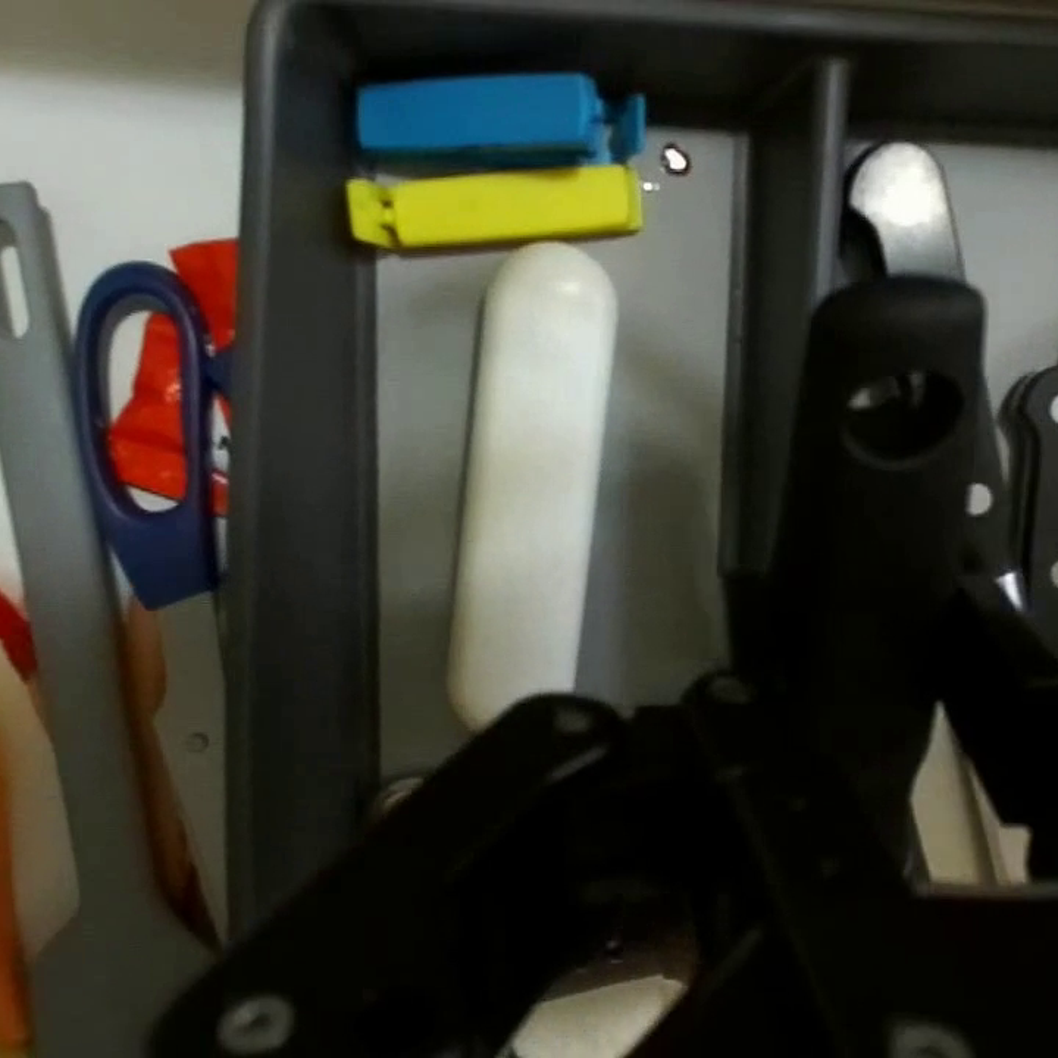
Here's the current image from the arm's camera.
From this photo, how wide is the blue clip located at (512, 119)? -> 2 centimeters
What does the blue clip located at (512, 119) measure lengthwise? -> 6 centimeters
